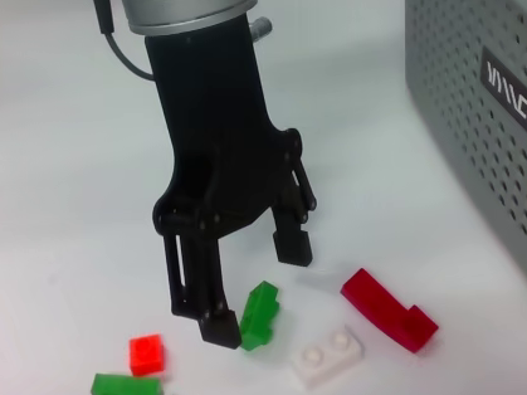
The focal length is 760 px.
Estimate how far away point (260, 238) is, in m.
0.434
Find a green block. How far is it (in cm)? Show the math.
Pixel: (262, 308)
Endpoints: (251, 350), (267, 283)
Size in the image = √((267 - 251)² + (350 - 283)²) = 69 px
Actual size ≈ 3.4 cm
Depth = focal length · actual size / size in the image = 760 · 3.4 / 69 = 37.4 cm
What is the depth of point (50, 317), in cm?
40.9
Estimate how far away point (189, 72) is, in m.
0.309
